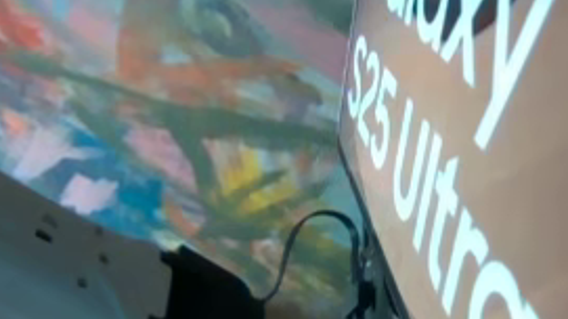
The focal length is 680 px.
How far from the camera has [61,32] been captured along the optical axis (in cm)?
101.4

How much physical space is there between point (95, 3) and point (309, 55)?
29.8cm

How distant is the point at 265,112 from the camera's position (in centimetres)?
110.6

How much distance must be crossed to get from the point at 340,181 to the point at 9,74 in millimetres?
558

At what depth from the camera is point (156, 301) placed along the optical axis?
1.122ft

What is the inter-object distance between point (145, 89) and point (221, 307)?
30.49 inches

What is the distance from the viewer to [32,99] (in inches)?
44.84

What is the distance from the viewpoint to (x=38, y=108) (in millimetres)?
1157

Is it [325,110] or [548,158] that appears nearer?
[548,158]

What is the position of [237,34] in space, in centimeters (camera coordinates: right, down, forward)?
(-6.1, -17.6, 97.7)

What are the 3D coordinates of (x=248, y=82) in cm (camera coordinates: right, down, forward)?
(-5.0, -11.7, 105.5)

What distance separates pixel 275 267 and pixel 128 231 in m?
0.317

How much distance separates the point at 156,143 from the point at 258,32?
0.336 m

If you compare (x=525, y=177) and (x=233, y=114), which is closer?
(x=525, y=177)

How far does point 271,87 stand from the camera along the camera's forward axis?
3.456 ft

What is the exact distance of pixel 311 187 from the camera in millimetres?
1262

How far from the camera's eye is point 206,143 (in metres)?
1.192

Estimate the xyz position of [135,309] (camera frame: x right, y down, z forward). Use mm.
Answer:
(-68, 70, 332)

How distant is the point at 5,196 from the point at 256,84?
75.0 centimetres

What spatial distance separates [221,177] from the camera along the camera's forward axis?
1264 mm

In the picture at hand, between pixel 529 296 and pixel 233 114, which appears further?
pixel 233 114
